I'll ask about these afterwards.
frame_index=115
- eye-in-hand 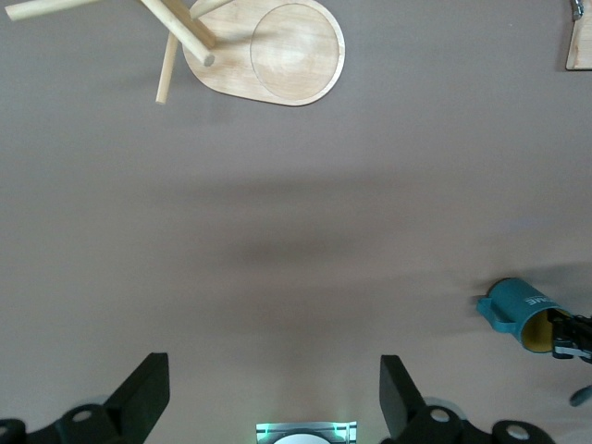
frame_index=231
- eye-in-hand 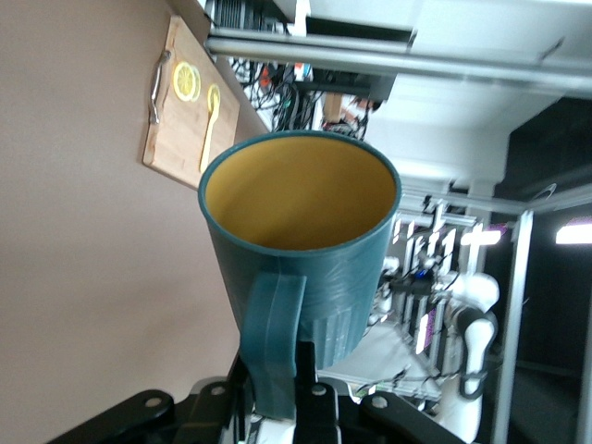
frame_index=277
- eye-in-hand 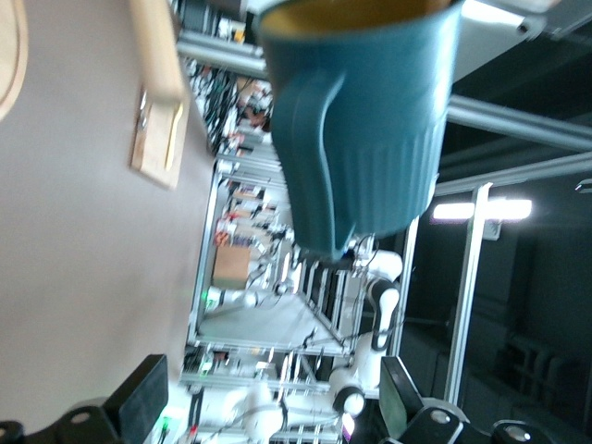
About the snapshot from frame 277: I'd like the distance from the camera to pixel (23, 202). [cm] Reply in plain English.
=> 30.4 centimetres, roughly.
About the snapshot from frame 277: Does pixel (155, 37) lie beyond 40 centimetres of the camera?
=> no
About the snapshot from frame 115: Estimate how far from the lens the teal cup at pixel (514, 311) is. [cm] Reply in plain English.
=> Approximately 53.0 centimetres.
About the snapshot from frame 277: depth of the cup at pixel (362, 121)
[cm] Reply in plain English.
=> The camera is 16.2 centimetres from the cup at pixel (362, 121).
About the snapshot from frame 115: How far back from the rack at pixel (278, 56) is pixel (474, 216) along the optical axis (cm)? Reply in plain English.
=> Pixel (474, 216) is farther by 8.1 centimetres.
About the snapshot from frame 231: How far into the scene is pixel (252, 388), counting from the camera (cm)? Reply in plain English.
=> 13.2 centimetres, roughly.
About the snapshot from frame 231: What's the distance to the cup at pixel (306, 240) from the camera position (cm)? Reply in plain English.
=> I'd estimate 20.0 centimetres.
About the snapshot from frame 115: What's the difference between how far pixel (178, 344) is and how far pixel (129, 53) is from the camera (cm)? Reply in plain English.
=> Around 14.5 centimetres deeper.
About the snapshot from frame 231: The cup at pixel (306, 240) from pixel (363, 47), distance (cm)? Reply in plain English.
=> Best guess: 57.8 centimetres.
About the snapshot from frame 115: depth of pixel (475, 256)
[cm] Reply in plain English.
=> 58.1 centimetres from the camera.
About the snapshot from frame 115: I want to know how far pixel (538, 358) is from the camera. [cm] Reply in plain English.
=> Somewhere near 64.6 centimetres.
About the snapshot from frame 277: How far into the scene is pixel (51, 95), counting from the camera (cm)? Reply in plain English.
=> Maybe 32.0 centimetres.
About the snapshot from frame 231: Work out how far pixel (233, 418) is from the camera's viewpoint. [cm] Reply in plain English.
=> Depth: 11.1 centimetres.
